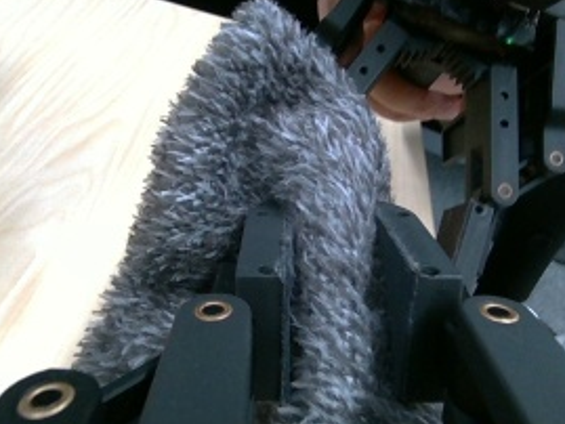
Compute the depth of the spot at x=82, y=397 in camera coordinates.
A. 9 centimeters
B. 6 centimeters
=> B
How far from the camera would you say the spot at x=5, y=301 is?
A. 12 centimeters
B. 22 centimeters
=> B
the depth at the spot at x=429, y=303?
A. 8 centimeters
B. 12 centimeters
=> A
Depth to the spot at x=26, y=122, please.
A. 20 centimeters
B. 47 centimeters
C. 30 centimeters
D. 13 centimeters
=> C
